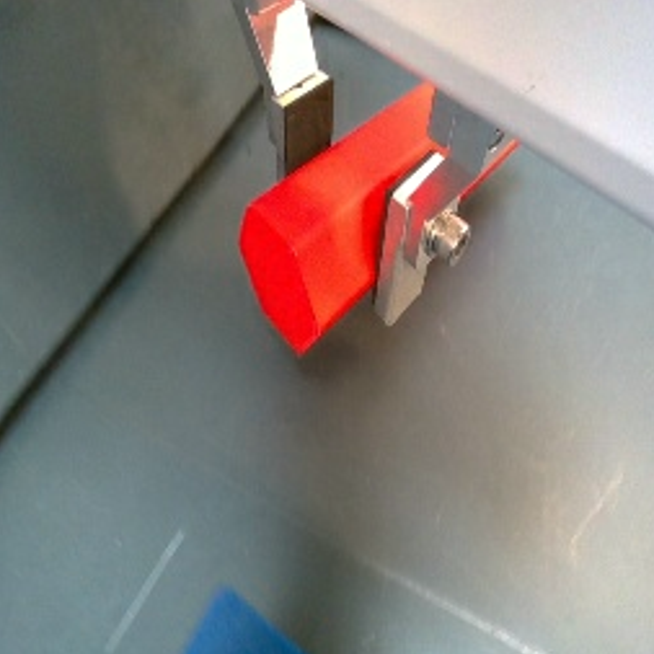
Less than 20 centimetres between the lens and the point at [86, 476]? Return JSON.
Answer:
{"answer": true}
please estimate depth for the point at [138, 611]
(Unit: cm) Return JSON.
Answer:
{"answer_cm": 11.5}
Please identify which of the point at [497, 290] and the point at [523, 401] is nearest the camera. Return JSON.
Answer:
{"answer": "point at [523, 401]"}
